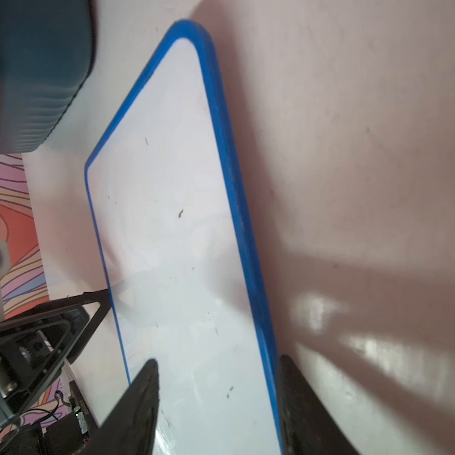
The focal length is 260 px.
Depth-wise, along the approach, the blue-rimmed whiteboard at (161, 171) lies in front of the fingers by 0.077 m.
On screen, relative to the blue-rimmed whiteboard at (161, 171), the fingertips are lower.
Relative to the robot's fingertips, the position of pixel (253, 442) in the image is lower.
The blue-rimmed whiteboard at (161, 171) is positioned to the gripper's left.
